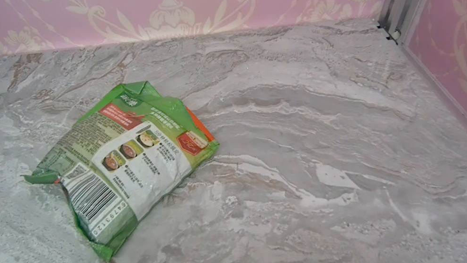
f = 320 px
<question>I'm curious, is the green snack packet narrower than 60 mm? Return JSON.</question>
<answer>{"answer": false}</answer>
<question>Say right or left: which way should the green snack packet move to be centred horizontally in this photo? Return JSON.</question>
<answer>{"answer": "right"}</answer>
